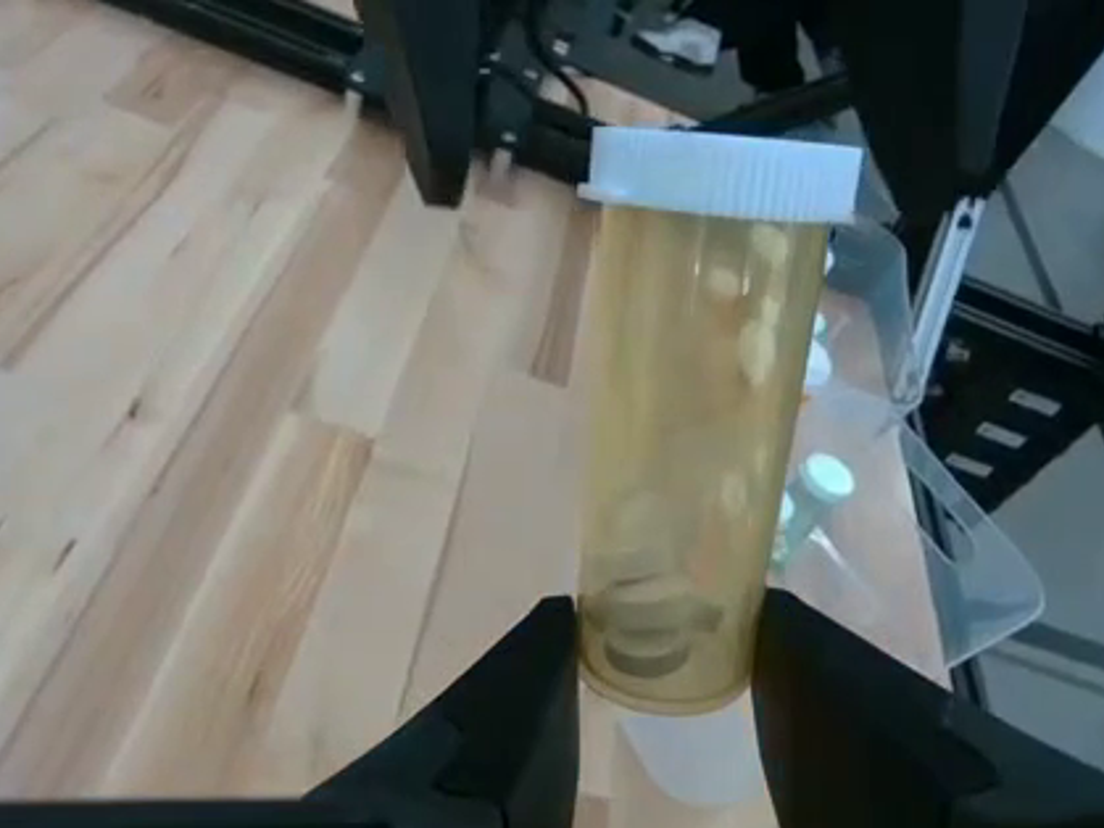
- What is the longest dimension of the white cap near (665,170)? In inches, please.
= 1.0
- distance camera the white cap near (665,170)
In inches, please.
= 3.1
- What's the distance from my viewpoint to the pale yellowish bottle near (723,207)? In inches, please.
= 3.1
